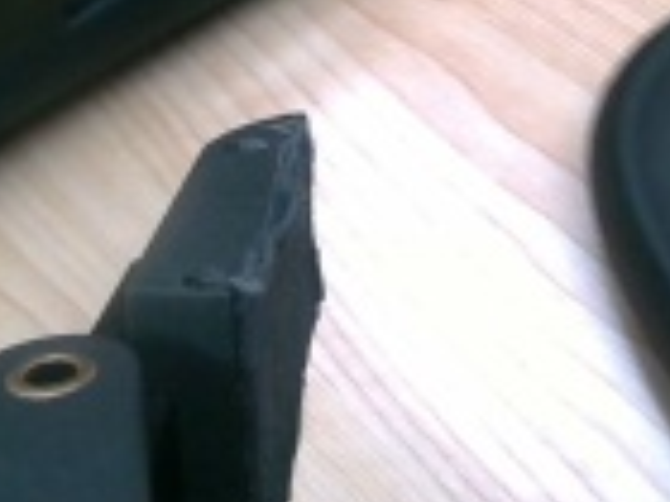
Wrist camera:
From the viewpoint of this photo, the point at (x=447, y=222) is 22.0 centimeters away.
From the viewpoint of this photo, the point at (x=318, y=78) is 25.0 centimeters away.
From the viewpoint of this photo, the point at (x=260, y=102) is 25.0 centimeters away.
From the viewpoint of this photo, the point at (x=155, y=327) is 7.4 centimeters away.
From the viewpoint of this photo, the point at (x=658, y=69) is 20.9 centimeters away.
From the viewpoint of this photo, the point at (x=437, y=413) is 19.8 centimeters away.
